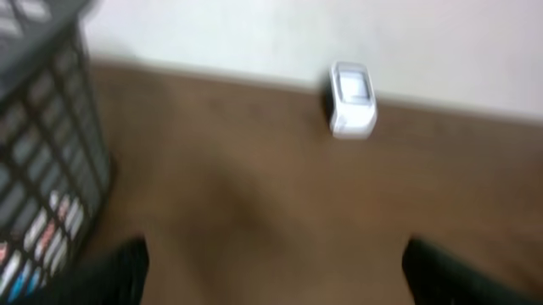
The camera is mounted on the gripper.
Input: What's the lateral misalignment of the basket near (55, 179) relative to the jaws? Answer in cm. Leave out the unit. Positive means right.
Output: -19.0
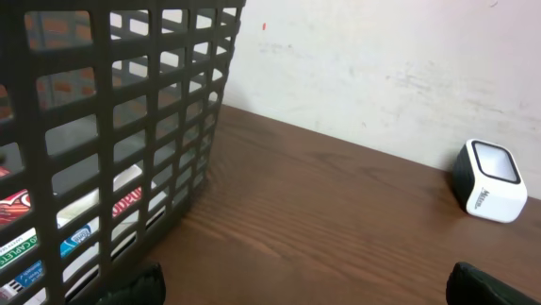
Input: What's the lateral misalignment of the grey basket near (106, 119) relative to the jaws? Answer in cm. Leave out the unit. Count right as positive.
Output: -10.0
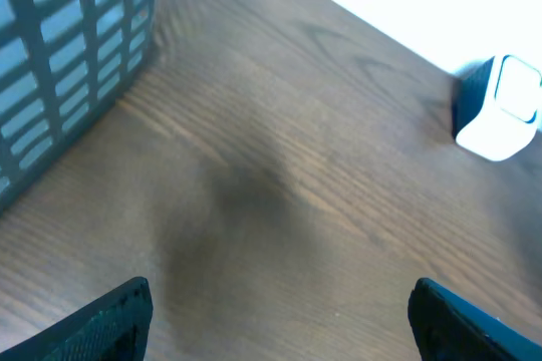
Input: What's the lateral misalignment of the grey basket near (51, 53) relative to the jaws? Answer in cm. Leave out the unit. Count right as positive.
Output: -11.3
